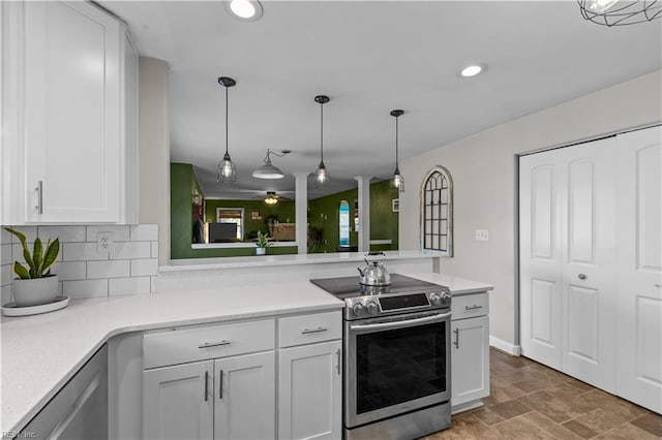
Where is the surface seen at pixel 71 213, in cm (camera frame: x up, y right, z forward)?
(3, -119, 146)

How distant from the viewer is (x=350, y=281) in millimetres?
2273

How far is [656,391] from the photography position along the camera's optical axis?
2.17 metres

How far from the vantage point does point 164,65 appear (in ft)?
6.73

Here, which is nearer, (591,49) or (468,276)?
(591,49)

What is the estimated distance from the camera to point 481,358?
2.18 m

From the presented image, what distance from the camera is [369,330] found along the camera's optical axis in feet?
5.76

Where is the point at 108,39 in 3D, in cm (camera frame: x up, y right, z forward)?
(89, -110, 157)

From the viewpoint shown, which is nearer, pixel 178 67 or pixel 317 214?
pixel 178 67

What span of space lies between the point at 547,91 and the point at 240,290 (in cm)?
276

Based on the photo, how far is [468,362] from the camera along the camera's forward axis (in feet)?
6.99

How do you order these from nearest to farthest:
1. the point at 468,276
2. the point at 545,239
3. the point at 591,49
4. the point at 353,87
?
the point at 591,49 → the point at 353,87 → the point at 545,239 → the point at 468,276

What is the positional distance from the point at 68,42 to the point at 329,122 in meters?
2.25

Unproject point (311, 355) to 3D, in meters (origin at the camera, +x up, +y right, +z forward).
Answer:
(-0.72, -0.10, 1.69)

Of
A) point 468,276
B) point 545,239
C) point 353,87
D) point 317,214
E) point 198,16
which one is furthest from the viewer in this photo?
point 317,214

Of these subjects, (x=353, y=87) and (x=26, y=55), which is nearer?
(x=26, y=55)

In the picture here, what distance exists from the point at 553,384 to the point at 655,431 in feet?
2.08

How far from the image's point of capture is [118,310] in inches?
63.1

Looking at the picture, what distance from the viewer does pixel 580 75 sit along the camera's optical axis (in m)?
2.24

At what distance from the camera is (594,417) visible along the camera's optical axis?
2150 millimetres

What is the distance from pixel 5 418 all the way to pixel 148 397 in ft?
2.55

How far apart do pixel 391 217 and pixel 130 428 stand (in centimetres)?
630

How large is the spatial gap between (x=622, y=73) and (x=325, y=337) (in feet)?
8.80
